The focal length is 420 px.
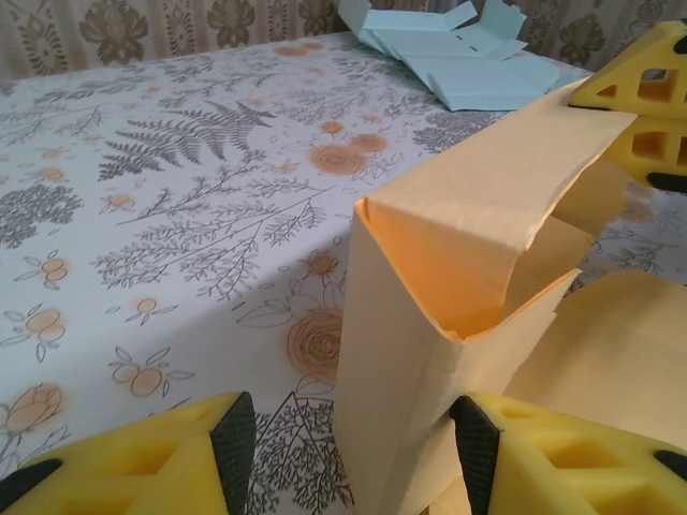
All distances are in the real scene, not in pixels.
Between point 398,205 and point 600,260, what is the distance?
225mm

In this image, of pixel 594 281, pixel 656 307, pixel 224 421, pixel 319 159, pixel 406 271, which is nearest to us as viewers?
pixel 224 421

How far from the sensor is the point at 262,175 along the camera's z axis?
0.967 ft

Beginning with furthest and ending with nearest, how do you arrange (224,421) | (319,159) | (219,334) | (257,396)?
(319,159) → (219,334) → (257,396) → (224,421)

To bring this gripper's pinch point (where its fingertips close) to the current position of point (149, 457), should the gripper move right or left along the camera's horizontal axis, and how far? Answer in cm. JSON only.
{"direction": "left", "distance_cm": 3.6}

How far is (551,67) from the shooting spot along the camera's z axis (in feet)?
1.647

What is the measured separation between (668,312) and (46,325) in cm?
30.7

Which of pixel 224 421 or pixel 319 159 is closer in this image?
pixel 224 421

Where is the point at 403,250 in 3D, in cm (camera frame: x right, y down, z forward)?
(1.3, -0.2, 9.6)

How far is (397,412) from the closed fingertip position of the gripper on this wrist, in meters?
0.011

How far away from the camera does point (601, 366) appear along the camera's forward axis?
0.193 metres

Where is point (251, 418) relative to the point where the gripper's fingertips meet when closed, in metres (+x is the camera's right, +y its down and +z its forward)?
(-0.023, 0.002, -0.001)

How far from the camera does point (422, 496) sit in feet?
0.421

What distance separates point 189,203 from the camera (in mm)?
261

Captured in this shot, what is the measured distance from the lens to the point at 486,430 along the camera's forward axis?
0.074 metres

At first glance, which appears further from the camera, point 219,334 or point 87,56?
point 87,56

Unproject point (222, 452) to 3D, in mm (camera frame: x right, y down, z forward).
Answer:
(-22, 34, 74)

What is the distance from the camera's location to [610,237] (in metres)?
0.281

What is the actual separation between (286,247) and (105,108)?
23.2cm

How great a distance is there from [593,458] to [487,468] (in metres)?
0.017

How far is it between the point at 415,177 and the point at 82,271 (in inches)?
7.34

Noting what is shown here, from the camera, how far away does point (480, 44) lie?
2.001 feet

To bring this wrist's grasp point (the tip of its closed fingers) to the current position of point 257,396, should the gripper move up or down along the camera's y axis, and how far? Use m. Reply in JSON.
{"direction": "down", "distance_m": 0.022}

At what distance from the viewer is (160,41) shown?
0.473m

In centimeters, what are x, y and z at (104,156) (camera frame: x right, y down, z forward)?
(-17.1, -7.2, 29.3)

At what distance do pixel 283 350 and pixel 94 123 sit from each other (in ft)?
0.866

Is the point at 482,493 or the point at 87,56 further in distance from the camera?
the point at 87,56
